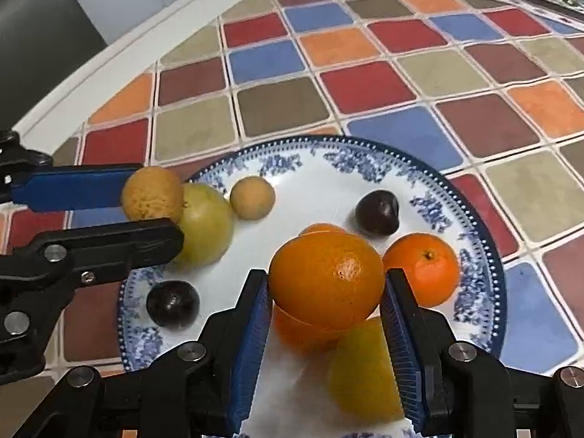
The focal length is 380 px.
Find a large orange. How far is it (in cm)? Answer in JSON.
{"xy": [327, 279], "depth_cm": 10.5}
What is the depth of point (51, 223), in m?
0.25
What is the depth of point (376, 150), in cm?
25.5
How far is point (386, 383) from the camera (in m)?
0.13
